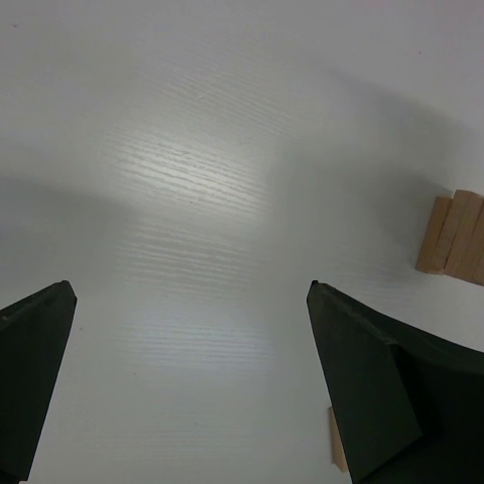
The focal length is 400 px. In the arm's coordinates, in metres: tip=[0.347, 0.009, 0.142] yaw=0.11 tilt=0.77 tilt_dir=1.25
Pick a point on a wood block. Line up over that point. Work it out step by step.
Wood block: pixel (441, 206)
Spot straight below the gripper: (123, 236)
Offset right in the image ≈ 0.299 m
Offset up in the image ≈ 0.007 m
Image right, in the arm's axes = (cos(yaw), sin(yaw)) = (cos(0.11), sin(0.11)) = (0.994, 0.110)
Image up, in the arm's axes = (-sin(yaw), cos(yaw)) = (-0.110, 0.994)
Move = offset right × image right + offset up × image up = 0.299 × (0.994, 0.110) + 0.007 × (-0.110, 0.994) = (0.296, 0.040) m
Target = tip + move = (0.347, 0.009) + (0.296, 0.040) = (0.643, 0.049) m
Length of the move = √(0.296² + 0.040²) = 0.299 m
Lined up already (within 0.02 m)? 0.299 ≥ 0.02, so no
